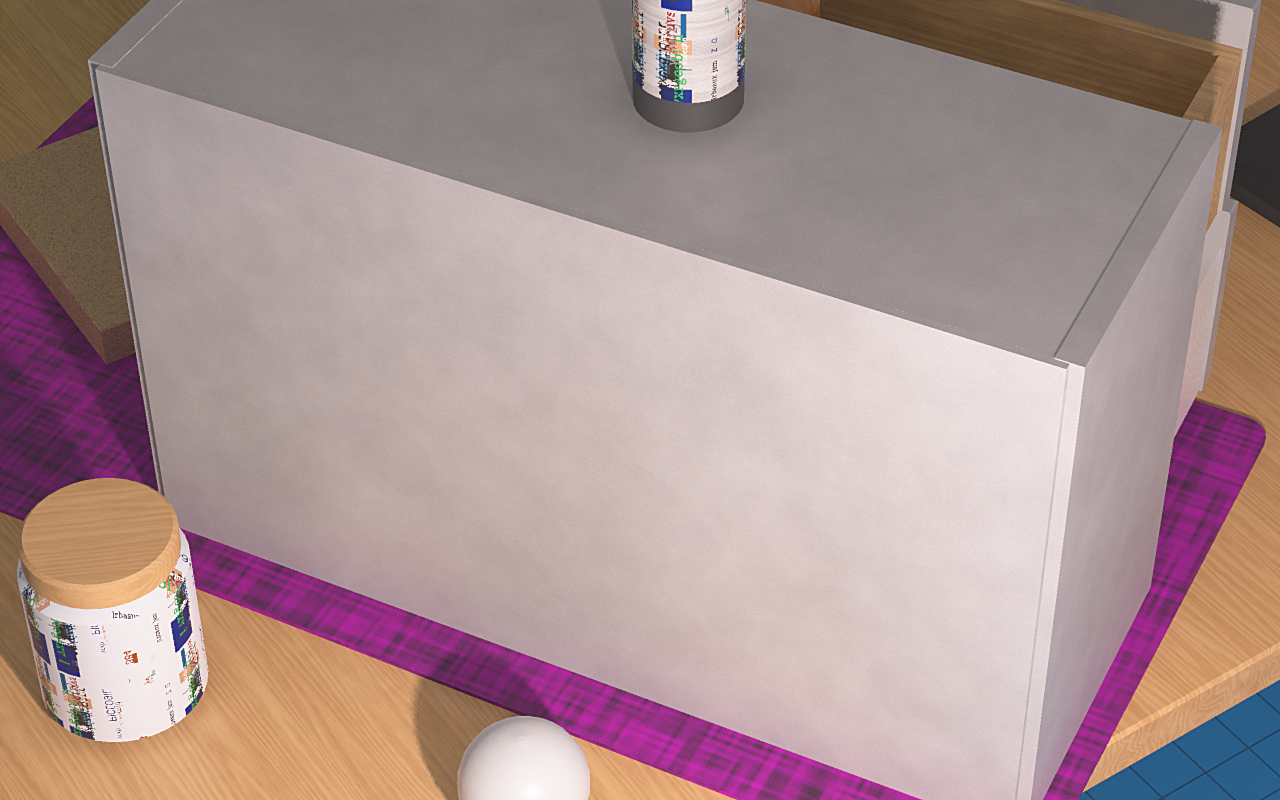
- Does the jar seen at x=111, y=610 measure wider than 0.32 ft across? Answer in JSON.
- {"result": false}
